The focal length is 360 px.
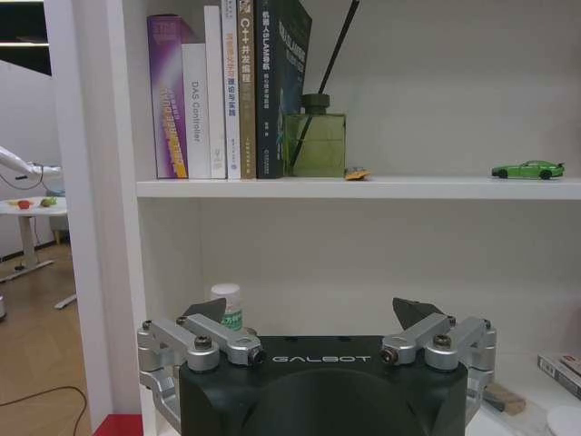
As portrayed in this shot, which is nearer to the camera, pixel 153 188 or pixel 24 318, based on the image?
pixel 153 188

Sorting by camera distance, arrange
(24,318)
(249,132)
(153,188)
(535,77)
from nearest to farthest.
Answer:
(153,188) < (249,132) < (535,77) < (24,318)

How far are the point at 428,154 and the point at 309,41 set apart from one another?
0.28 metres

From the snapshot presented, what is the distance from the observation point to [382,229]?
0.66 meters

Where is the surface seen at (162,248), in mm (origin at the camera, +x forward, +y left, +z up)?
(497, 183, -35)

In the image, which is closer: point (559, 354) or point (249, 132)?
point (249, 132)

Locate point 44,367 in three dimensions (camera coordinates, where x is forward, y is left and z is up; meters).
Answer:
(1.925, 1.356, -0.786)

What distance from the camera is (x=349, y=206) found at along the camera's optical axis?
651 mm

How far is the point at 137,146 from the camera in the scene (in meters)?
0.42

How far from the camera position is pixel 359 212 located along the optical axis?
0.65m

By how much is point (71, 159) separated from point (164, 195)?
368 millimetres

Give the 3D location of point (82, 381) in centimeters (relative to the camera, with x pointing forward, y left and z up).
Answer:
(177.8, 106.1, -80.0)

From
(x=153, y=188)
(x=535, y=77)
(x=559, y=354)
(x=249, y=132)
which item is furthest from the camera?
(x=559, y=354)

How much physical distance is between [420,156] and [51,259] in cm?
440.7

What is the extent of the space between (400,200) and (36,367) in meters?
2.21

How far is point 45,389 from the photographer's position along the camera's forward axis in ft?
5.73

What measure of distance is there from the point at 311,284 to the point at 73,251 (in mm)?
464

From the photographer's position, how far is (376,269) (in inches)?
26.44

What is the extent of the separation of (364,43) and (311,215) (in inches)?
12.17

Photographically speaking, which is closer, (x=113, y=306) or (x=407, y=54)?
(x=407, y=54)

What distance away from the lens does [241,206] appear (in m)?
0.66

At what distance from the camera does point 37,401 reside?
1.67 metres

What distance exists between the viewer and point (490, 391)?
537 mm
